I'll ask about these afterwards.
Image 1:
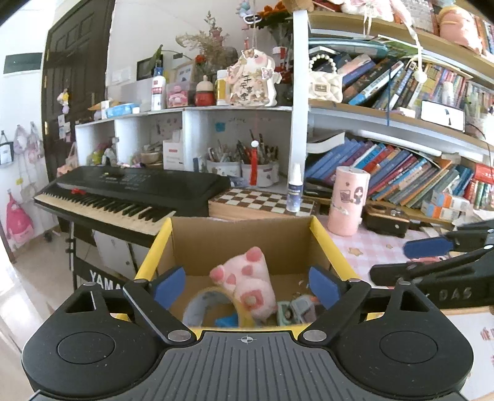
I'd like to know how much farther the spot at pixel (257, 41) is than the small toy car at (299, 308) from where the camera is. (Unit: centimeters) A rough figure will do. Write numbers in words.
Forty-three centimetres.
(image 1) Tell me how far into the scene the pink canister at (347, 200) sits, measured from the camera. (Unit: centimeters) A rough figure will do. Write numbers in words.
Fifty-one centimetres.
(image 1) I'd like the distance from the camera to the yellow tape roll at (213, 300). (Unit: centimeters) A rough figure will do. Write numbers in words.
Twenty-seven centimetres.
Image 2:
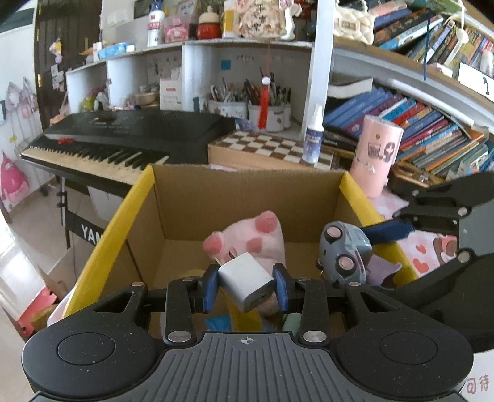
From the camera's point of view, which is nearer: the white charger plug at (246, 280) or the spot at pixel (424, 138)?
The white charger plug at (246, 280).
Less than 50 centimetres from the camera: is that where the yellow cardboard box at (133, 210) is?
Yes.
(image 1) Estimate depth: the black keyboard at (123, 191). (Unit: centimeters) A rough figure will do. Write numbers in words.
Seventy-one centimetres.
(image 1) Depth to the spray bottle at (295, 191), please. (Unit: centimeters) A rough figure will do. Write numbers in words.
Fifty-three centimetres.
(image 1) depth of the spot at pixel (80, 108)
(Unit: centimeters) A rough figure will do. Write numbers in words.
One hundred twenty-two centimetres.
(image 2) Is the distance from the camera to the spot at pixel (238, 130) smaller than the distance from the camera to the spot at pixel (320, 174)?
No.
